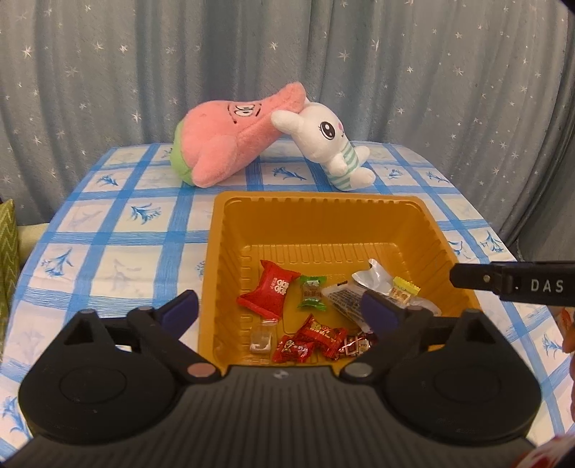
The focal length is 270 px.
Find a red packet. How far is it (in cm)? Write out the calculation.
Pixel: (270, 290)
Opposite edges: (256, 313), (278, 266)
Apparent size = sqrt((278 - 256)^2 + (313 - 266)^2) = 52 px
Physical size: about 5.5 cm
Distance from the camera = focal length * physical size / apparent size = 270 * 5.5 / 52 = 28.6 cm
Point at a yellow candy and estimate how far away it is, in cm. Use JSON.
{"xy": [403, 292], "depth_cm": 25.5}
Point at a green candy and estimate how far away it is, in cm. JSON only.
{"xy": [313, 292], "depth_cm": 27.6}
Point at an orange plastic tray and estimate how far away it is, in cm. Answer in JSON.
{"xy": [320, 220], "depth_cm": 32.8}
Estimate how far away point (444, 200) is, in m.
0.463
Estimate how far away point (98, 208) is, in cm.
37.2
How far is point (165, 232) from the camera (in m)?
0.347
